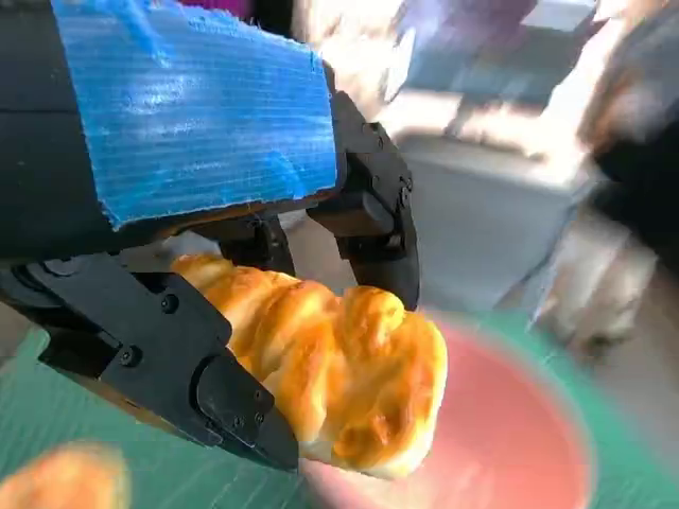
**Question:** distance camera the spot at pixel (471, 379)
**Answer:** 14.1 in

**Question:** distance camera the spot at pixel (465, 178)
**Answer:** 36.1 in

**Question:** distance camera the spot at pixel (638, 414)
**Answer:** 50.5 in

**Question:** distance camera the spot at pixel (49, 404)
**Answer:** 13.2 in

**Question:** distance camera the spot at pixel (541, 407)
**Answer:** 12.1 in

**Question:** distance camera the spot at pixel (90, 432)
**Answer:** 12.7 in

